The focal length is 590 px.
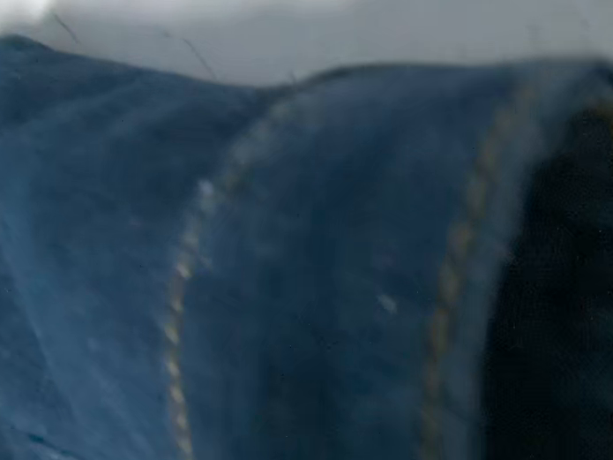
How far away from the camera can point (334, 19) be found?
0.402ft

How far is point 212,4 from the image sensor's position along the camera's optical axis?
152 mm

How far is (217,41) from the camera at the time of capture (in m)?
0.152

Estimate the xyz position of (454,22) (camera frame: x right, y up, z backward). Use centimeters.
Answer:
(2.6, 3.3, -10.2)

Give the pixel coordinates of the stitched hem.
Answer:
(481, 325)

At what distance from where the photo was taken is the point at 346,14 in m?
0.120

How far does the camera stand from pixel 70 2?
20.6 cm

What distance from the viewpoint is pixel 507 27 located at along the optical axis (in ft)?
0.309

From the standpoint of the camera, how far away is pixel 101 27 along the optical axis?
19.4 centimetres

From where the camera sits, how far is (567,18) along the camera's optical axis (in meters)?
0.087
